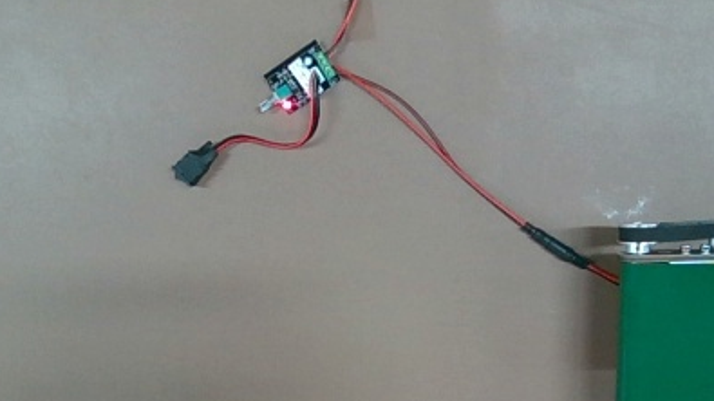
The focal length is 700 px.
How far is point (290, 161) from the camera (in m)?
0.56
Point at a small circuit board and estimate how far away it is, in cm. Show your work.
Pixel: (304, 71)
Opposite edges: (259, 107), (328, 60)
Size in the image = √((328 - 259)² + (107 - 60)²) = 83 px
Real size ≈ 6.5 cm
Distance = focal length · real size / size in the image = 700 · 6.5 / 83 = 54.8 cm
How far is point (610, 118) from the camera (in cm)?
53.4
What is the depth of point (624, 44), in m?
0.52
